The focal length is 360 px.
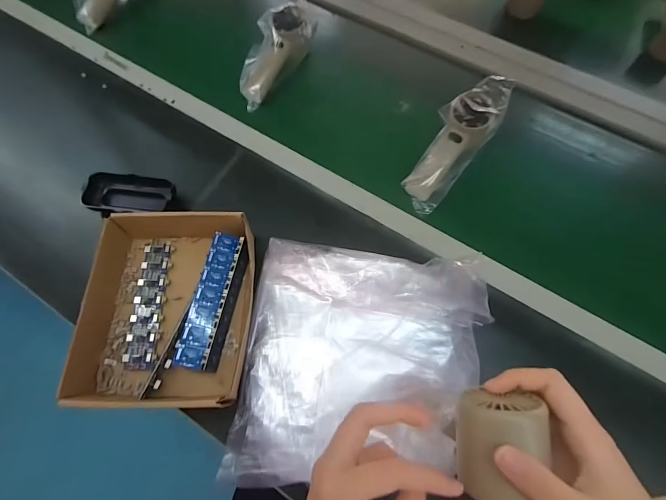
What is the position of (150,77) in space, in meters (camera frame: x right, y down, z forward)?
(-0.292, -0.276, 0.580)

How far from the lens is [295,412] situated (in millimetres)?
376

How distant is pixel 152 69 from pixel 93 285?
1.274 feet

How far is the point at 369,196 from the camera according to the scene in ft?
1.617

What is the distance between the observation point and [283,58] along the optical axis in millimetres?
562

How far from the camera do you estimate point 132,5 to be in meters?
0.649

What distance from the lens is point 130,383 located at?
389mm

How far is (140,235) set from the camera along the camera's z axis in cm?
43.5

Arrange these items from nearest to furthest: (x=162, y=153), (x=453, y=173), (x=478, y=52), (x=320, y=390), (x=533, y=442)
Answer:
1. (x=533, y=442)
2. (x=320, y=390)
3. (x=453, y=173)
4. (x=478, y=52)
5. (x=162, y=153)

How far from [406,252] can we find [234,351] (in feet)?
0.759

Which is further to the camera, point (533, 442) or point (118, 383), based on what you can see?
point (118, 383)

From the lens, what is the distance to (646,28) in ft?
2.243

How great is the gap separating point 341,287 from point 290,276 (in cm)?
6.0

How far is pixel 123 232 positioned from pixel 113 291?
0.069 metres

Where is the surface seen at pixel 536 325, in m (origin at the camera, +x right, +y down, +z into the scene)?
(0.233, 0.087, 0.417)

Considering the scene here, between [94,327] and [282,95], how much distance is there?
40.7cm

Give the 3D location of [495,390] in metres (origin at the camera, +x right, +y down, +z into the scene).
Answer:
(0.111, 0.096, 0.248)

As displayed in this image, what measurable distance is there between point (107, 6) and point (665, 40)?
96.0 centimetres

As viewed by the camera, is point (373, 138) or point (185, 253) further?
point (373, 138)

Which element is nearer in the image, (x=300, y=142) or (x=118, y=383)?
(x=118, y=383)

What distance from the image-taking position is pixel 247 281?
0.424 meters

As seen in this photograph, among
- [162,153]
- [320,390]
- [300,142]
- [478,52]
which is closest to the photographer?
[320,390]

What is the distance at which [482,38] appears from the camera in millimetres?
630
